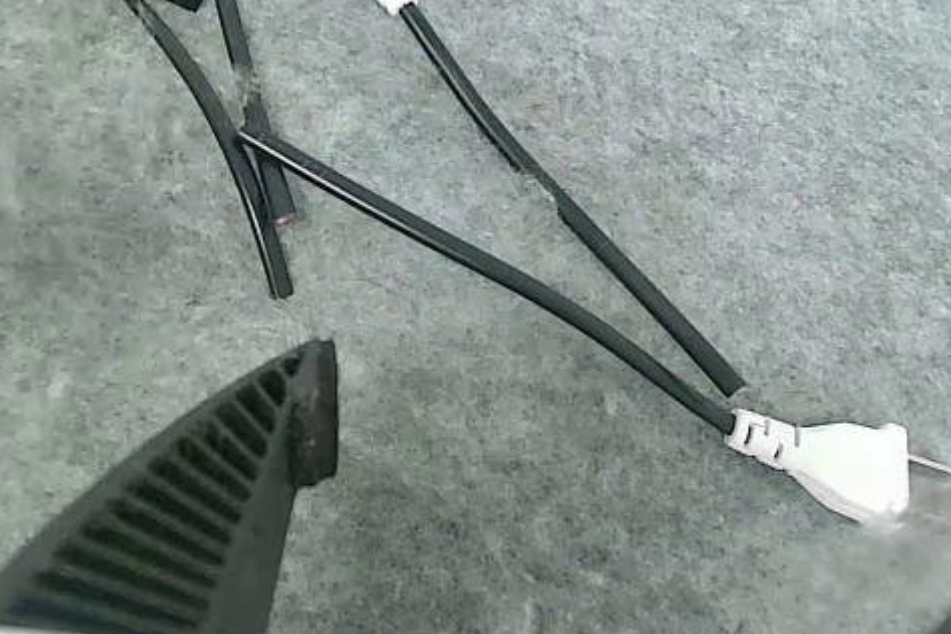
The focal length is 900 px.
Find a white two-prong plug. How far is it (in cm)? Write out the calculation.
Location: (853, 466)
Edge pixels: (736, 409), (910, 488)
Size in pixels = √((910 − 736)² + (488 − 409)²) = 191 px
Real size ≈ 4.1 cm
Depth = focal length × real size / size in pixels = 900 × 4.1 / 191 = 19.3 cm
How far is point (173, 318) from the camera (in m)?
0.19
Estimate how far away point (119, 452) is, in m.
0.17
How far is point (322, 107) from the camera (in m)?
0.23
